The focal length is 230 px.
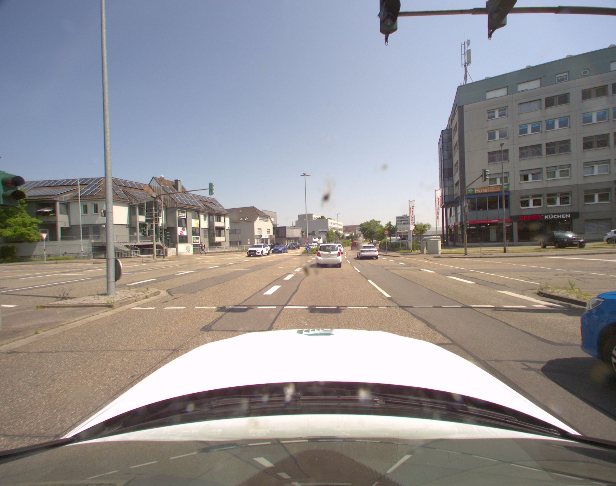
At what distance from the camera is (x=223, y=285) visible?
879cm

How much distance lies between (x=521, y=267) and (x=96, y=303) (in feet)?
58.8

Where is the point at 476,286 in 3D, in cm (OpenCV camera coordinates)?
(566, 152, 794)

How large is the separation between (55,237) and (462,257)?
49073 mm

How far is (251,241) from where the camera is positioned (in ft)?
205

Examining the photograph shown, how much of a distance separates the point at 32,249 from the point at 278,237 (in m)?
54.5

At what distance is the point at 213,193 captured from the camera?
22.2 meters

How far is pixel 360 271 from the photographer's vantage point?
12.6 meters

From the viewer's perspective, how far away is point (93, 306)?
5662 millimetres

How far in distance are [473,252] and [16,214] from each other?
165 feet

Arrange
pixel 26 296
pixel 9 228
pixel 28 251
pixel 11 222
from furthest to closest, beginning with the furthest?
pixel 28 251 → pixel 9 228 → pixel 11 222 → pixel 26 296

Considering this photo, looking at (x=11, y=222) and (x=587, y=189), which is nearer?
(x=11, y=222)

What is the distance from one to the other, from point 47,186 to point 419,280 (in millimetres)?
50353

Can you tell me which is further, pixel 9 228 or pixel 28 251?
pixel 28 251

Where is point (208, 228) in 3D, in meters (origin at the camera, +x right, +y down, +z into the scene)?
(-21.16, -2.62, 46.89)

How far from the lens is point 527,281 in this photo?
28.5ft

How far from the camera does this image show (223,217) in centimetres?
5100

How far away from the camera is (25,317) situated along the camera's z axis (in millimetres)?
4986

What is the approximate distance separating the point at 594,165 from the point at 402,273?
117 feet

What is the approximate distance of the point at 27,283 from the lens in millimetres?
9919

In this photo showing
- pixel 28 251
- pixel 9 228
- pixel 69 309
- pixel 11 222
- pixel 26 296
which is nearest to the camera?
pixel 69 309

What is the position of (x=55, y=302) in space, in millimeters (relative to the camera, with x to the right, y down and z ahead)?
(-7240, 1689, 6495)
